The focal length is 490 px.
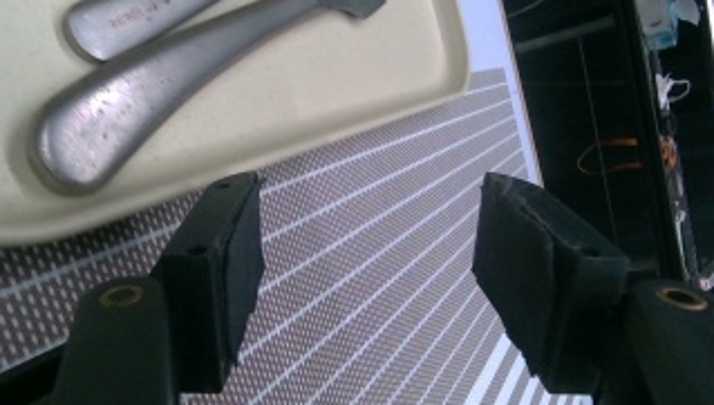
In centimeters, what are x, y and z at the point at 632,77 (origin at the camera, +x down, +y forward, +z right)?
(-27.9, 110.9, 61.1)

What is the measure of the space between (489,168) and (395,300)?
0.145m

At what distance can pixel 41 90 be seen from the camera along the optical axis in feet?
0.300

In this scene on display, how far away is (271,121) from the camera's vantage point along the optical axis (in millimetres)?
141

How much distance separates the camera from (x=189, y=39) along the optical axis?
0.118 meters

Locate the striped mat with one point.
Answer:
[361,300]

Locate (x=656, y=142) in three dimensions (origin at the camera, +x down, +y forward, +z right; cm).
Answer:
(-13.3, 110.0, 65.8)

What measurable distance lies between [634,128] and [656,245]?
0.885 ft

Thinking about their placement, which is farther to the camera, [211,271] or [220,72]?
[220,72]

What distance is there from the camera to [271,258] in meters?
0.142

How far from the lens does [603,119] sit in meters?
1.567

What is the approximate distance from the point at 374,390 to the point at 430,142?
122mm

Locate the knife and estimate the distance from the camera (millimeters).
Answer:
(193, 54), 118 millimeters

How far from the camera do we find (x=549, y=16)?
5.026 feet

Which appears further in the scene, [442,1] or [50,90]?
[442,1]

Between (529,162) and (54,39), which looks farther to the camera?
(529,162)

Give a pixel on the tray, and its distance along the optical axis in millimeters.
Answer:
(395, 77), 210 millimeters

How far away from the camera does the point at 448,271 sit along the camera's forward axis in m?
0.239

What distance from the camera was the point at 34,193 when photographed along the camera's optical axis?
3.43 inches

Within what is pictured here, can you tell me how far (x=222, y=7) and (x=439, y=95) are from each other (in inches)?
5.15
